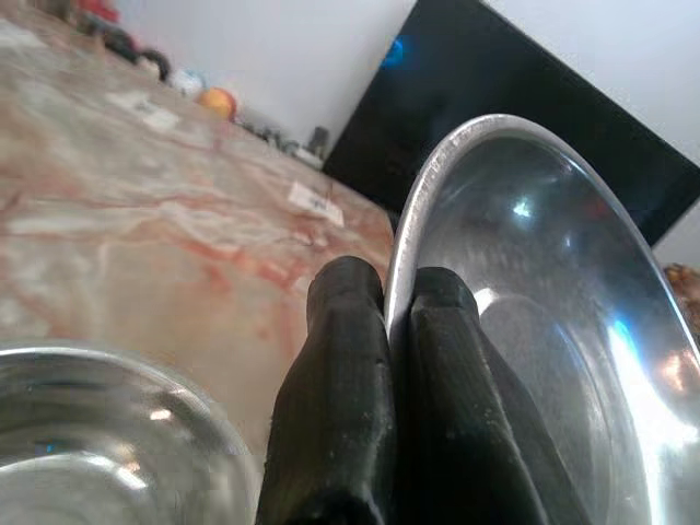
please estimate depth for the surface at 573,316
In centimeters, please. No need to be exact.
19 centimeters
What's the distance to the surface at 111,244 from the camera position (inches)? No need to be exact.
14 inches
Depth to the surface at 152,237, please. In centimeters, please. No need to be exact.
39 centimeters
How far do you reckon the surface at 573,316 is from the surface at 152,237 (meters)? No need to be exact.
0.34 meters
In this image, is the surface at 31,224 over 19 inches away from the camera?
No
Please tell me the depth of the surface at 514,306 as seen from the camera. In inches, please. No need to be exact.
7 inches
